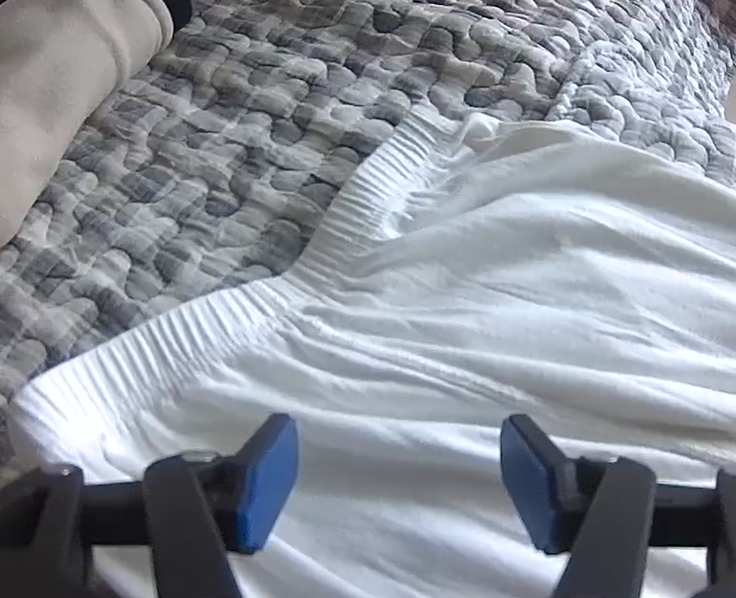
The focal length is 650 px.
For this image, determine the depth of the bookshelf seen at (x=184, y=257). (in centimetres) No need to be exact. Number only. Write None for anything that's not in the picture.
None

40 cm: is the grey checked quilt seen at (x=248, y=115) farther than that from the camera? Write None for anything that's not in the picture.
Nope

